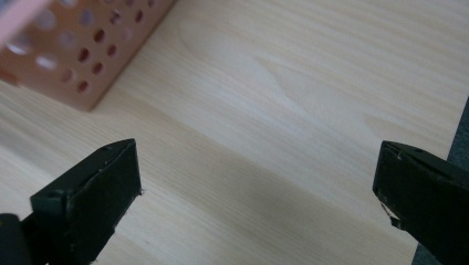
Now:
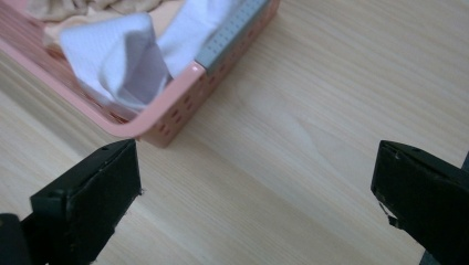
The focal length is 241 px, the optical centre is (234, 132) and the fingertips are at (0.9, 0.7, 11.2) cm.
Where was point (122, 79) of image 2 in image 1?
out of view
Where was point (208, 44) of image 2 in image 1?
out of view
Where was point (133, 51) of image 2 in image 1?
out of view
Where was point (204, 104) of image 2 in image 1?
[138, 53]
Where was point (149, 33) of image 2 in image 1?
out of view
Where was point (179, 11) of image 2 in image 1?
out of view
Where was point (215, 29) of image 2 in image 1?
out of view
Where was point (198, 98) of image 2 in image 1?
[127, 43]
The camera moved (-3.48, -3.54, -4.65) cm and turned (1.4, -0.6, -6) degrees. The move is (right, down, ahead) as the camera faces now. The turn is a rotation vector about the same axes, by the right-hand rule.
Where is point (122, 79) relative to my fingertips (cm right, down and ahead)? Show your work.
Match in image 1: out of view, so can't triangulate
Depth by eye ≈ 15.2 cm
Right of the camera = (x - centre x) * depth / focal length = (122 - 234) * 15.2 / 241 = -7.1 cm
Down from the camera = (y - centre y) * depth / focal length = (79 - 132) * 15.2 / 241 = -3.3 cm
Offset = (right, down, depth) - fingertips = (-7.1, -3.3, 15.2) - (0.9, 0.7, 11.2) = (-8.0, -4.0, 4.0) cm
Between the fingers? no
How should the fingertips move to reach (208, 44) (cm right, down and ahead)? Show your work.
Match in image 1: out of view, so can't triangulate
Depth by eye ≈ 15.1 cm
Right of the camera = (x - centre x) * depth / focal length = (208 - 234) * 15.1 / 241 = -1.6 cm
Down from the camera = (y - centre y) * depth / focal length = (44 - 132) * 15.1 / 241 = -5.5 cm
Offset = (right, down, depth) - fingertips = (-1.6, -5.5, 15.1) - (0.9, 0.7, 11.2) = (-2.5, -6.2, 3.9) cm
Between the fingers? no
